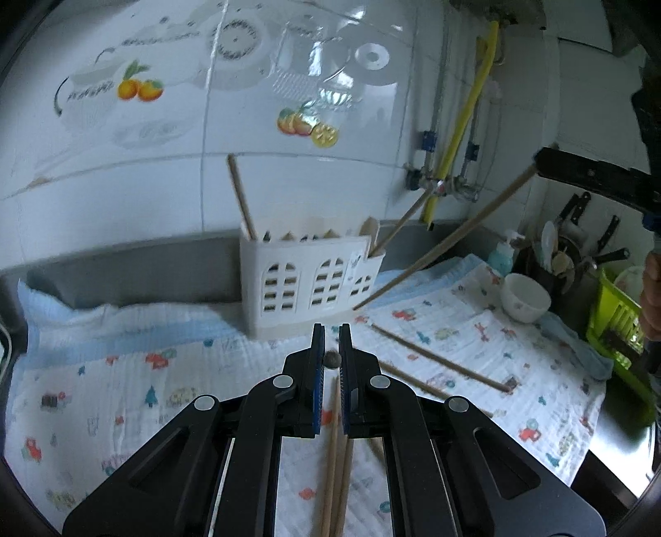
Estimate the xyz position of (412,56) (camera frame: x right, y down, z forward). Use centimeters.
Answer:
(14.6, -39.1, 33.3)

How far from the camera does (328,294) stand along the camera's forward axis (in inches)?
12.90

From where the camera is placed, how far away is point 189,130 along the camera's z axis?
0.809ft

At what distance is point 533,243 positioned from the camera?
0.49m

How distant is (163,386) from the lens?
0.22 metres

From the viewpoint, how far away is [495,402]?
0.25 m

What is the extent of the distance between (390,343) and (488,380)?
0.523ft

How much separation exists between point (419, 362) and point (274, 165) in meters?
0.34

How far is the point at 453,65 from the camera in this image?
38.1cm

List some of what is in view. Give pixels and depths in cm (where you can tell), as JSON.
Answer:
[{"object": "patterned cloth", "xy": [124, 371]}, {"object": "green rack", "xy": [615, 314]}, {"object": "soap bottle", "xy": [501, 255], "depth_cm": 50.6}, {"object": "white house-shaped utensil holder", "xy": [307, 277], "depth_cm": 29.4}, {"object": "white bowl", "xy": [525, 297]}, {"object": "wooden chopstick", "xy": [332, 358], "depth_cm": 11.6}]

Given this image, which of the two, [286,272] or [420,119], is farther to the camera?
[420,119]

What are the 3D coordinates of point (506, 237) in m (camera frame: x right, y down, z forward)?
(0.416, -0.072, 0.508)

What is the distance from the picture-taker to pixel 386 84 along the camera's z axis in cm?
34.5

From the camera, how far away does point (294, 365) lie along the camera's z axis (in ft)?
0.30

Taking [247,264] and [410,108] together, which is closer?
[247,264]

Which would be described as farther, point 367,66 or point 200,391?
point 367,66

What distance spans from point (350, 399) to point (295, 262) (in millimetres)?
212

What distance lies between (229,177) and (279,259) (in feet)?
0.48
